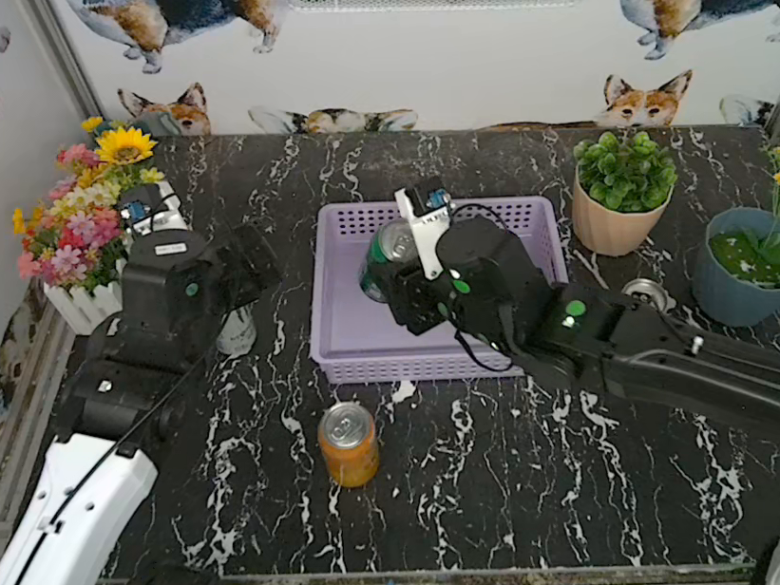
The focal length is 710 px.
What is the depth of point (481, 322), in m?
0.621
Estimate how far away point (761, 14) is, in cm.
110.8
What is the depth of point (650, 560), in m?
0.810
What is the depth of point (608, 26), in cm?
112.3
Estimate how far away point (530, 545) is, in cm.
81.9
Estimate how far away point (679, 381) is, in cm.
52.1
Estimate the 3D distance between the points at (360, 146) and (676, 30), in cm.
55.2
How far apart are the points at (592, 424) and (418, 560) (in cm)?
27.4
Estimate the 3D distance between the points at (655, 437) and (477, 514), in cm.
24.9
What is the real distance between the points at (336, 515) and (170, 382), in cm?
40.9
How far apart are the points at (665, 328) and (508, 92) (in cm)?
74.2
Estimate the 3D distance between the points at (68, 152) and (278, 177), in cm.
32.7
